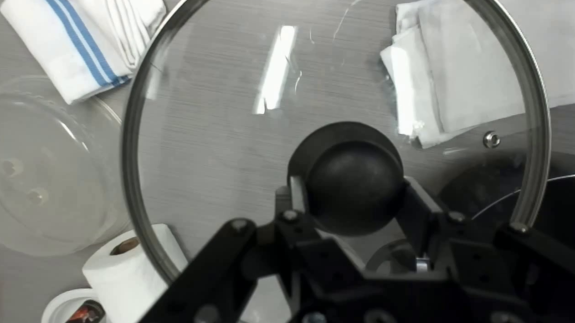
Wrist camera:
Let me check the distance from point column 350, row 267 to point column 357, row 17. In centimetres, please. ~34.2 centimetres
Less than 90 centimetres from the camera: is that where point column 111, row 206 is? Yes
Find the depth of point column 232, row 302. In centimetres, please. ~10.1 centimetres
I want to know how far point column 371, row 172 is from the camera. In centimetres, please. ~14.8 centimetres
Point column 371, row 172 is how far from point column 232, row 302? In centimetres, please. ~8.1 centimetres
how far between point column 152, row 164 and point column 111, row 206
In centimetres, please. ~9.0 centimetres
